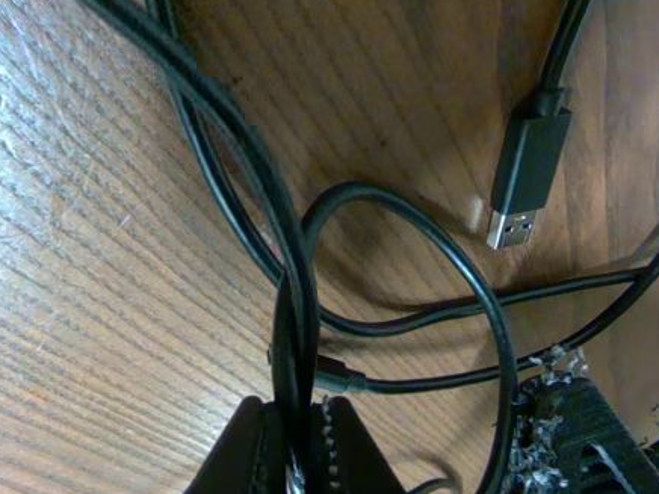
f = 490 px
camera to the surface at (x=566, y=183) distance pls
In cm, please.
14.9 centimeters
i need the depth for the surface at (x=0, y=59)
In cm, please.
7.9 centimeters
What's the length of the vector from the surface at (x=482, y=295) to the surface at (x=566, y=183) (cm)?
4.1 centimeters
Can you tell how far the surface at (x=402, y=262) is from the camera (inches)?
5.6 inches
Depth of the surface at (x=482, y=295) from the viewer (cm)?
15.0 centimeters
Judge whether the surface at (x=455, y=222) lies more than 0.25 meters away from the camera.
no
